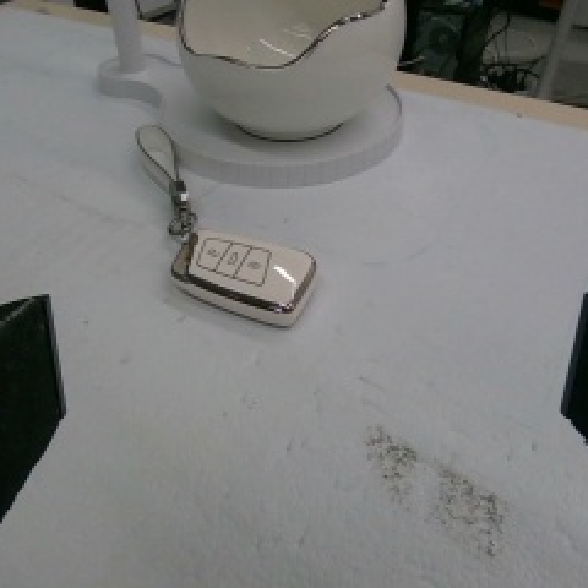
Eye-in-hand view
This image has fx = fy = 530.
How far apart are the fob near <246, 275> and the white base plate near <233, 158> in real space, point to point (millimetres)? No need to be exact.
A straight line from the fob near <246, 275> to the white base plate near <233, 158> would be 110 millimeters long.

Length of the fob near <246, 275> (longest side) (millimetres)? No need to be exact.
The length of the fob near <246, 275> is about 64 millimeters.

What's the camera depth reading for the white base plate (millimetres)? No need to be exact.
The z-distance from the camera to the white base plate is 318 millimeters.

